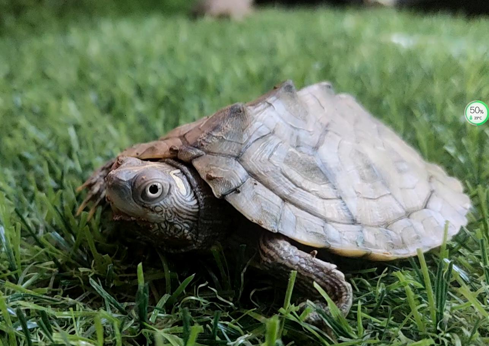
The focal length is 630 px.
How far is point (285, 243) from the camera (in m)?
0.142
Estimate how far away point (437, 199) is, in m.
0.167
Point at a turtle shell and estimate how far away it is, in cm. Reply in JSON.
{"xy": [319, 173], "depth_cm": 15.3}
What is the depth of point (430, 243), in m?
0.153
